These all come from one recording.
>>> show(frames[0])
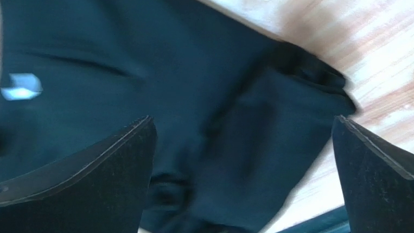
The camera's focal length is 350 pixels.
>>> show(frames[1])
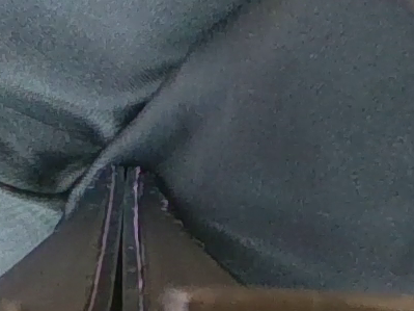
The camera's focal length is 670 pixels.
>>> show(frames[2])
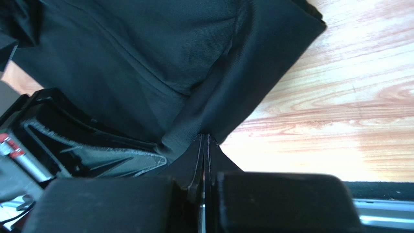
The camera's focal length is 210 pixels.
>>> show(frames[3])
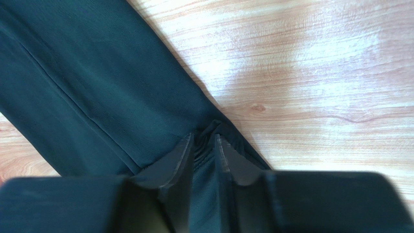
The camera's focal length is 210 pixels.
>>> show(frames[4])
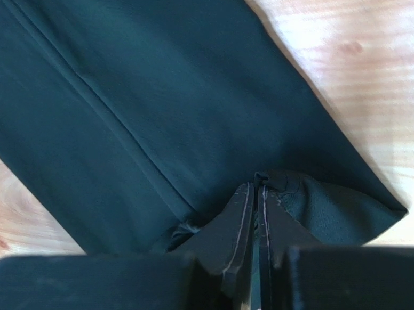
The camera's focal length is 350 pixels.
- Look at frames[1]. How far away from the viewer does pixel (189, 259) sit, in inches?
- 3.6 inches, roughly.
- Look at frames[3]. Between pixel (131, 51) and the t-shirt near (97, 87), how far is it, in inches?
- About 2.1 inches.
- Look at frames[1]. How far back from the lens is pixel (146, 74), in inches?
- Maybe 5.0 inches.
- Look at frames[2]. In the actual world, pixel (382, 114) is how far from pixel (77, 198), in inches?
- Around 7.2 inches.
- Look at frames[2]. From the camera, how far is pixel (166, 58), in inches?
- Roughly 7.2 inches.
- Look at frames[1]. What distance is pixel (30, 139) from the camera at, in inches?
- I'd estimate 5.9 inches.
